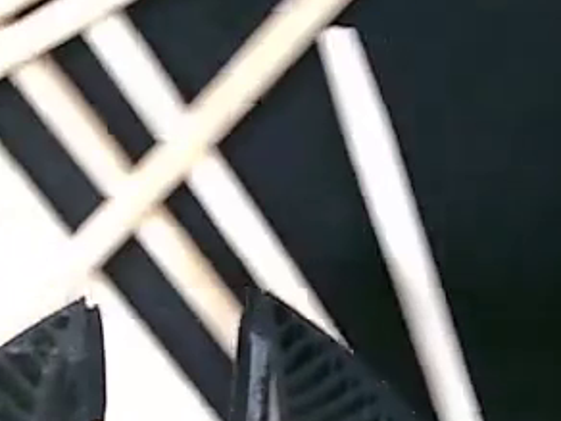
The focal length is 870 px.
Relative to the camera, the loose chopsticks at <37, 18> sits at a depth of 141 mm.
The distance separating point <425, 210> and point <110, 35> is roughly 63 mm.
The Euclidean distance from point <546, 162> to the loose chopsticks at <37, 18> measures 91 mm.
The distance separating point <191, 33> and point <283, 312> is roughly 51 mm.
In terms of distance to the camera, between point <283, 312> and point <546, 162> the larger belongs to point <546, 162>.
From the viewpoint of this photo, point <268, 164> is 153 mm away.
